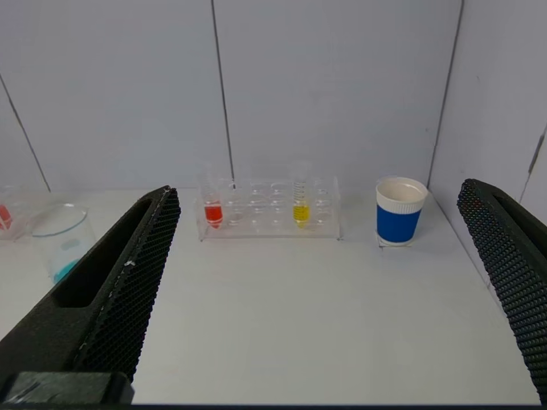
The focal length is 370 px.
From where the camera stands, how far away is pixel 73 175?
78.7 centimetres

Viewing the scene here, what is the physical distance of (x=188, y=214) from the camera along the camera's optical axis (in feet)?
2.291

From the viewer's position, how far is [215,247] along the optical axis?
610 mm

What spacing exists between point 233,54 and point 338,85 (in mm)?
188

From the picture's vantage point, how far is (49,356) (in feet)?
0.221

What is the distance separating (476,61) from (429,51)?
0.095 meters

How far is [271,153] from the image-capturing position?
72.9cm

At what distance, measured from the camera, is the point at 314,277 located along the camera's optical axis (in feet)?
1.771

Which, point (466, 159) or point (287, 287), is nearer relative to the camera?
point (287, 287)

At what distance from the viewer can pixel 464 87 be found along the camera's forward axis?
0.575m

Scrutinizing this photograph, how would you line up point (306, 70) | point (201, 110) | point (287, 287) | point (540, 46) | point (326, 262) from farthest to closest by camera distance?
1. point (201, 110)
2. point (306, 70)
3. point (326, 262)
4. point (287, 287)
5. point (540, 46)

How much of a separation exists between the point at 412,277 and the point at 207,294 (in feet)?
0.965

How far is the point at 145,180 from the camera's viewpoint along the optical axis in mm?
782

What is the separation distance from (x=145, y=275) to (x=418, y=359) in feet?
1.340

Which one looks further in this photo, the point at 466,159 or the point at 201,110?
the point at 201,110

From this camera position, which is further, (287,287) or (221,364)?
(287,287)

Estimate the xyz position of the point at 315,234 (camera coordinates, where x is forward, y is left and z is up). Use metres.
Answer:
(0.619, -0.071, -0.049)

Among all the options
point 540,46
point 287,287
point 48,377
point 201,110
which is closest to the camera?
point 48,377

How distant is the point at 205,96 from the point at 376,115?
0.313m

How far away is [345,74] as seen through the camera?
2.099 ft

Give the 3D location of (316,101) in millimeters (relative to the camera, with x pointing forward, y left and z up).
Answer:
(668, -78, 187)

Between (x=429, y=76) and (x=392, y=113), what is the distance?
8.6 centimetres

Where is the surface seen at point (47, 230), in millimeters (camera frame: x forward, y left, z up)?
(523, 312, -35)
